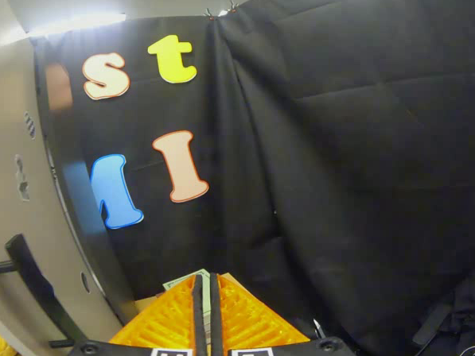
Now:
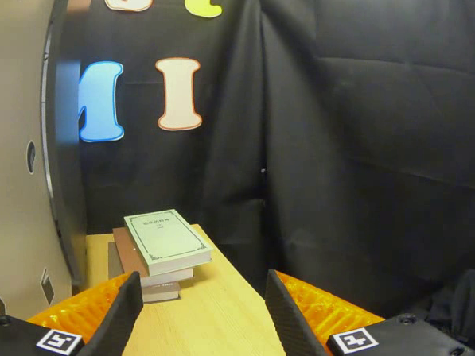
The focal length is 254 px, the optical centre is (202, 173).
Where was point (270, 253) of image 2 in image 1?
[299, 281]
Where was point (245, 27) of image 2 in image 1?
[223, 80]
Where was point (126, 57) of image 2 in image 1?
[125, 145]
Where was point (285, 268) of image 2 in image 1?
[314, 291]
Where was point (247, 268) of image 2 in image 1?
[281, 297]
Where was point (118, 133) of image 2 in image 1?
[139, 216]
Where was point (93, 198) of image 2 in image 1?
[131, 272]
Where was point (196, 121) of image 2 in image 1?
[204, 187]
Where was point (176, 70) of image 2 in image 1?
[172, 145]
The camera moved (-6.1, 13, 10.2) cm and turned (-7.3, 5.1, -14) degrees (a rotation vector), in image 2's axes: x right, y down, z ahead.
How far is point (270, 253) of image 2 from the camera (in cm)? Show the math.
Match in image 1: (299, 281)
Lens distortion: too large to triangulate
Depth ≈ 101.4 cm
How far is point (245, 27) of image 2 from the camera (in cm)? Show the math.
Match in image 1: (223, 80)
Lens distortion: too large to triangulate
Depth ≈ 88.5 cm
